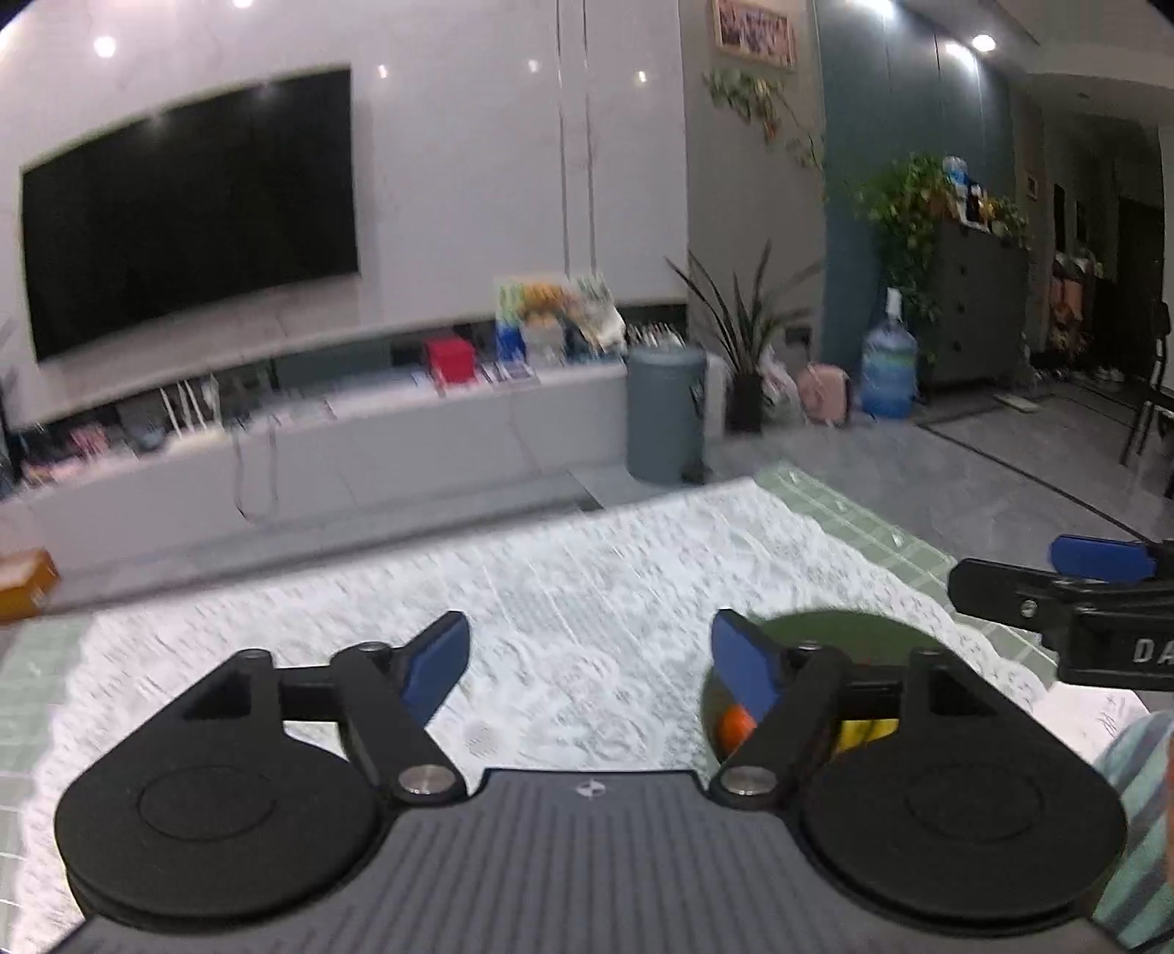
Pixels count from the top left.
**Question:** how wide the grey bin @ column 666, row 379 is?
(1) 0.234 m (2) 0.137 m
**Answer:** 1

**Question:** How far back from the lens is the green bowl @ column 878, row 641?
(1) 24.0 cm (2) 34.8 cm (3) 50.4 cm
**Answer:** 2

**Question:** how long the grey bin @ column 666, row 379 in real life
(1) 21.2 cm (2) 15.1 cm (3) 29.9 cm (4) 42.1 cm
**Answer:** 4

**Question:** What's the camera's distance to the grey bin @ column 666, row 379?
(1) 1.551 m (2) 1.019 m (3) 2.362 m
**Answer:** 1

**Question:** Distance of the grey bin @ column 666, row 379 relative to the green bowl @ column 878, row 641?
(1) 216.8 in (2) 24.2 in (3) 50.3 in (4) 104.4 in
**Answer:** 3

